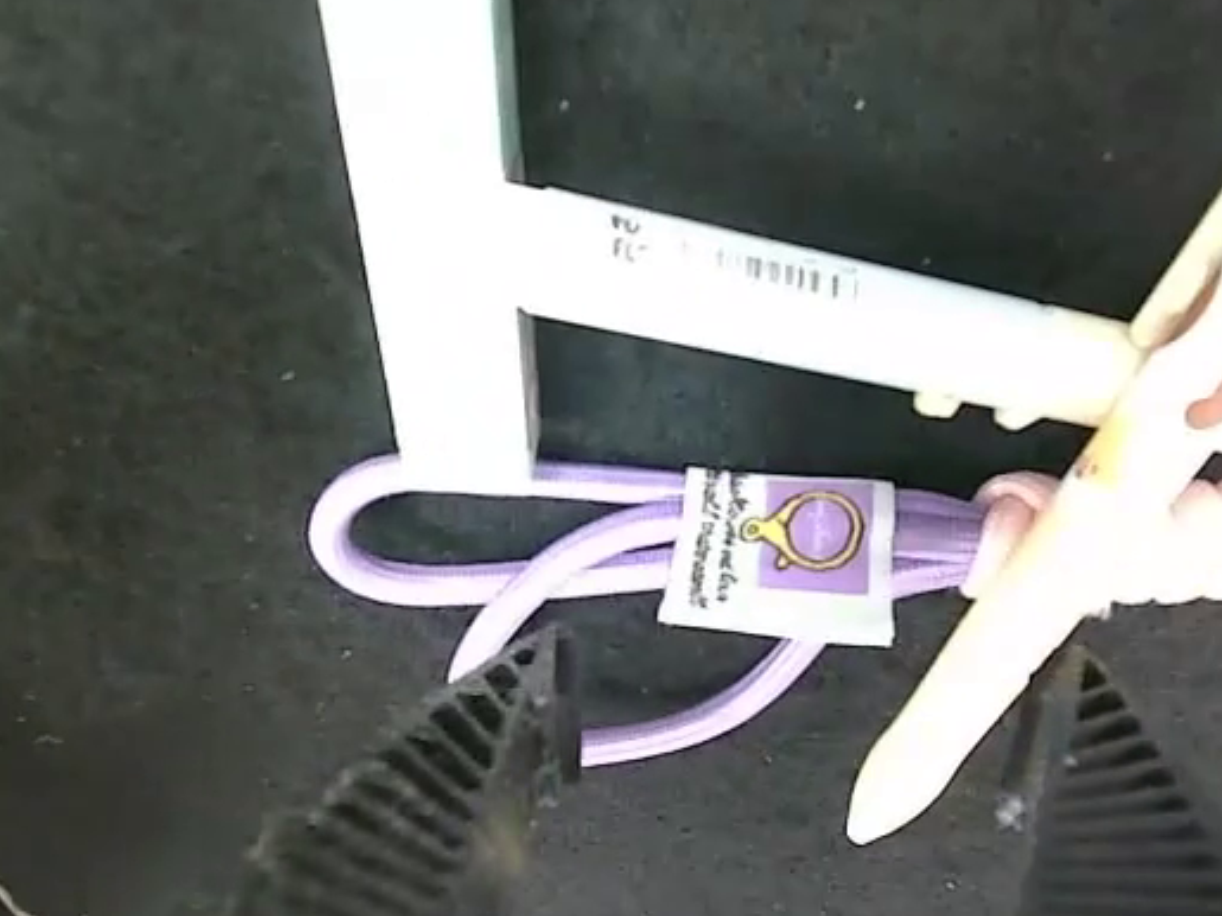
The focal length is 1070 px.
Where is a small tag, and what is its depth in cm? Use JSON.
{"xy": [781, 556], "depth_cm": 14.7}
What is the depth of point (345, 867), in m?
0.091
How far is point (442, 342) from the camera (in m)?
0.126
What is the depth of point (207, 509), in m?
0.167
